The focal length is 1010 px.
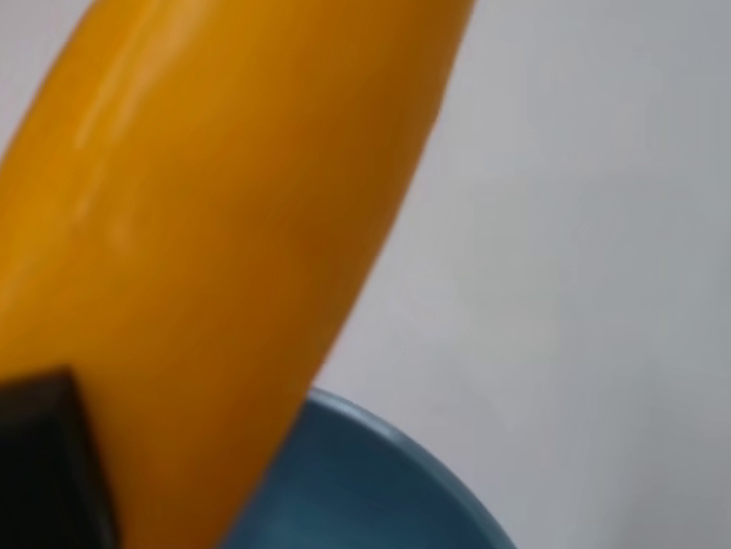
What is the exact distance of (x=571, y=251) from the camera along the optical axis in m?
0.38

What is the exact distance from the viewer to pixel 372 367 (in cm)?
37.7

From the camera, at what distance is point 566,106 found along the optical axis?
424mm

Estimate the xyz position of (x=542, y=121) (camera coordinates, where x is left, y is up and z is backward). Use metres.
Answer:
(-0.074, 0.064, -0.424)

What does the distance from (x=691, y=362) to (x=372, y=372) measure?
4.35 inches

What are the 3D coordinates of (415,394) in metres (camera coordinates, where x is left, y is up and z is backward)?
(-0.018, -0.043, -0.364)

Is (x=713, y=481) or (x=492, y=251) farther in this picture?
(x=492, y=251)

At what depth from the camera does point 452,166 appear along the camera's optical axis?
1.394 ft

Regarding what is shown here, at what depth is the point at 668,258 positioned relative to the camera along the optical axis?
365 millimetres

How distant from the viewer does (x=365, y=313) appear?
15.47 inches

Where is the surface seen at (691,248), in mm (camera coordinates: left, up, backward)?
(-115, 9, -364)

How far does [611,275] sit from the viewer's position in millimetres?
368

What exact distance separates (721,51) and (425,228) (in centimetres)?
13.9

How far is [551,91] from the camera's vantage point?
1.419 ft

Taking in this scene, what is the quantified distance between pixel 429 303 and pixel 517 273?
3.5 cm

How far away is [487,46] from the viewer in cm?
46.3

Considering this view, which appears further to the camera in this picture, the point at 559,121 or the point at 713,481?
the point at 559,121

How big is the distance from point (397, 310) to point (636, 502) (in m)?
0.12

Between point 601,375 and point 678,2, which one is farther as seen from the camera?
point 678,2

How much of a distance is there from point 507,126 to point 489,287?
83mm
